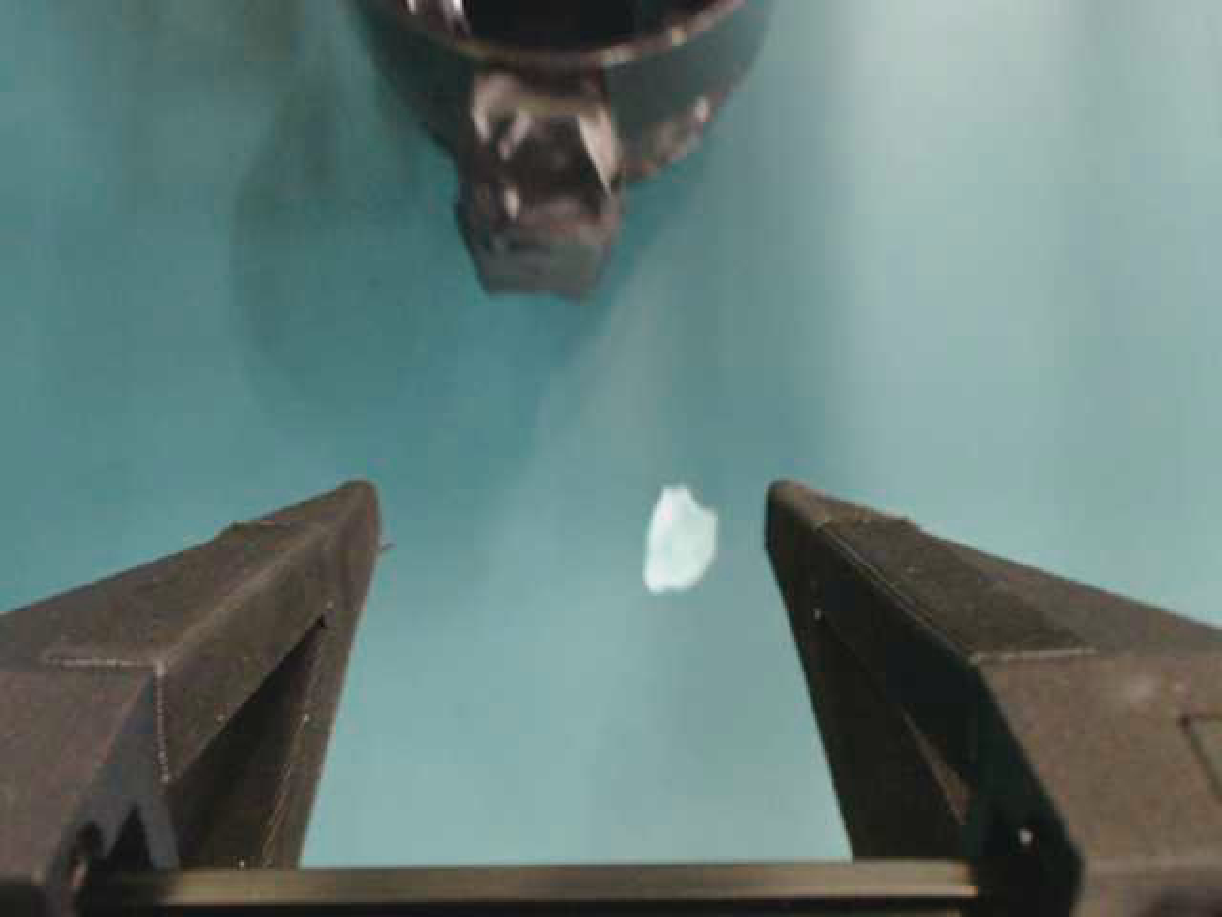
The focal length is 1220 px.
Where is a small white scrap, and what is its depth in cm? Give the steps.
Location: (680, 539)
Edge pixels: (676, 593), (687, 487)
Size in the image = √((687 - 676)² + (593 - 487)²) = 107 px
Real size ≈ 1.8 cm
Distance from the camera = focal length · real size / size in the image = 1220 · 1.8 / 107 = 20.5 cm
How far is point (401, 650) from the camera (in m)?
0.208
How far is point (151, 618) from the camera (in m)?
0.104
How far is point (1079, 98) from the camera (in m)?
0.219
